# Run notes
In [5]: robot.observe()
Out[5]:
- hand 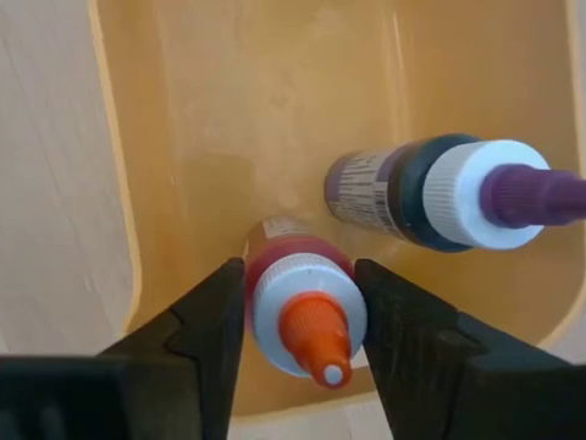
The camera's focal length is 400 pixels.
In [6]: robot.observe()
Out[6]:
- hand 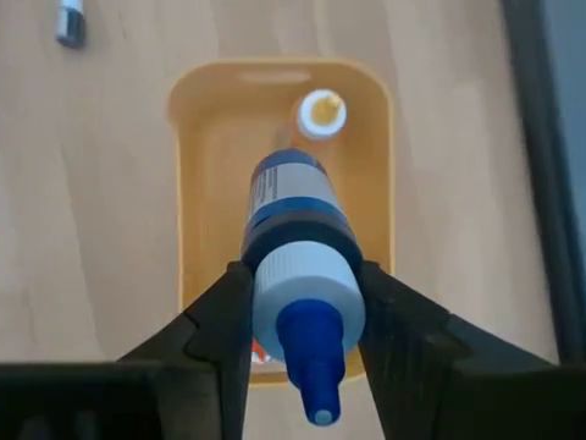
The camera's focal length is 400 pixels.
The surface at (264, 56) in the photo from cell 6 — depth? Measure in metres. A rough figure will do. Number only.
0.32
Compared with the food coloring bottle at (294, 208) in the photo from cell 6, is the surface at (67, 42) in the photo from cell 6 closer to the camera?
no
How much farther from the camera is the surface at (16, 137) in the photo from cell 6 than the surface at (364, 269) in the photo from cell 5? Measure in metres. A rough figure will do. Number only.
0.19
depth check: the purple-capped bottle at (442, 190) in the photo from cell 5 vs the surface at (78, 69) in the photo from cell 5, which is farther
surface at (78, 69) in the photo from cell 5
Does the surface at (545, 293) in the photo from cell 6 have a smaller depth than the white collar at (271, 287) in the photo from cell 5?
no
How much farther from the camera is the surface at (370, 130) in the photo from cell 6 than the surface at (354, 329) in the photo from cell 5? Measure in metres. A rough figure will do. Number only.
0.19
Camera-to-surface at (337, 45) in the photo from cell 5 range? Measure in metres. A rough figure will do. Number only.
0.19
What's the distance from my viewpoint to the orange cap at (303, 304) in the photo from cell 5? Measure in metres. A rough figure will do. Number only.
0.08
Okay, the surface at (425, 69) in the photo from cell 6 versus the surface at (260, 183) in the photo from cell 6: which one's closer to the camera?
surface at (260, 183) in the photo from cell 6
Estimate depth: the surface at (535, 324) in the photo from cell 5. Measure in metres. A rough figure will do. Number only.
0.13
